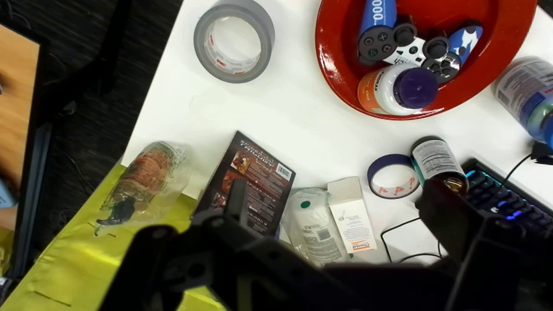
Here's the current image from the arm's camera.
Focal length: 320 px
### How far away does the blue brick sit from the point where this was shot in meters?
not visible

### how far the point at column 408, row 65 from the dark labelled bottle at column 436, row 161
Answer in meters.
about 0.170 m

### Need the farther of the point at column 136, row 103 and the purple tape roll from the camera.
the point at column 136, row 103

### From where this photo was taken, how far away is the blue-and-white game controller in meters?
about 0.395 m

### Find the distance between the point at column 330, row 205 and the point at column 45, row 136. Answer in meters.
about 1.305 m

